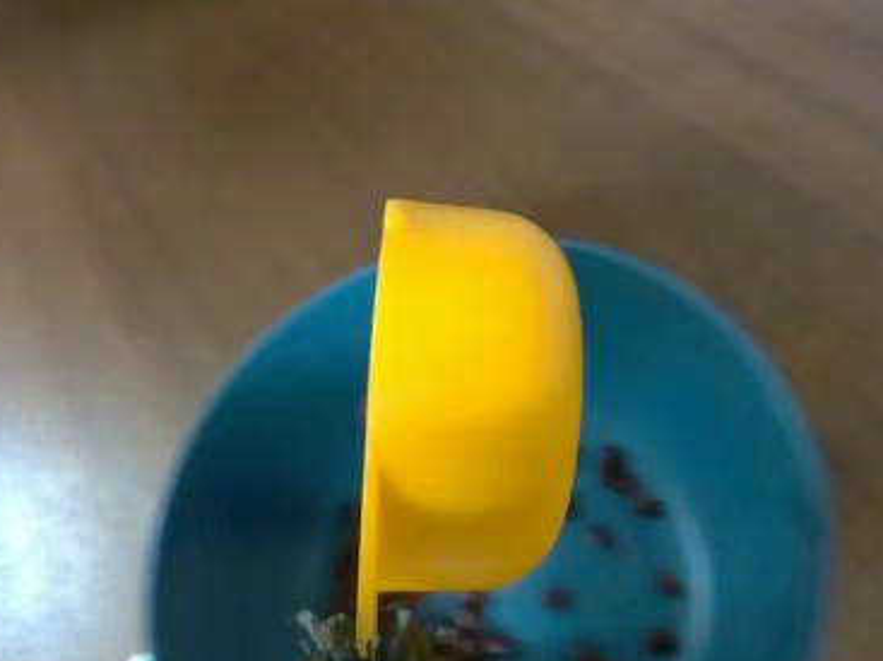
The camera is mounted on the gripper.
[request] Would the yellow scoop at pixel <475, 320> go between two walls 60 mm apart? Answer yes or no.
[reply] yes
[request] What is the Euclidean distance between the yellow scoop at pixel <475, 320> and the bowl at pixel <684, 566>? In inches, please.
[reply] approximately 6.0 in
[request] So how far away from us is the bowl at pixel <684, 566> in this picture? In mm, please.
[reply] approximately 223 mm
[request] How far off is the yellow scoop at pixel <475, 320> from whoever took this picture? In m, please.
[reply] approximately 0.105 m
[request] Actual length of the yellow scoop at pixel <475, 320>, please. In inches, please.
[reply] approximately 2.2 in
